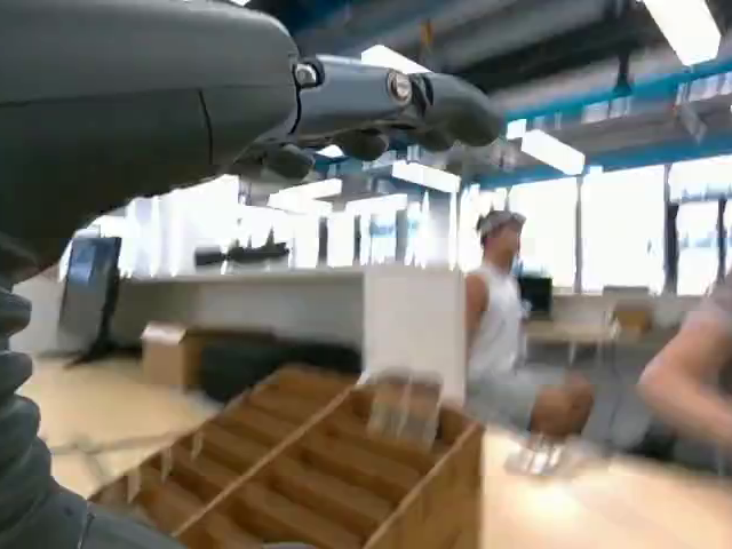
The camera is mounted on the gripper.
> I want to know how far the point at (349, 371) is from the camera. Give it in inches. Format: JSON
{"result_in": 29.6}
> how far between the point at (60, 453) and the point at (349, 371)
Give it in inches. Format: JSON
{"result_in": 15.2}
> How far is the point at (277, 436) to the point at (58, 459)? Give it in inches. Format: JSON
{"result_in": 15.4}
> Depth reading at the point at (277, 436)? Give it in inches. Format: JSON
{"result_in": 13.9}
> So how far away from us is the point at (58, 459) in this picture? Give it in inches. Format: JSON
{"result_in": 22.8}
> At what distance from the camera does the point at (60, 453) appear? Give it in inches. Format: JSON
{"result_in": 23.6}
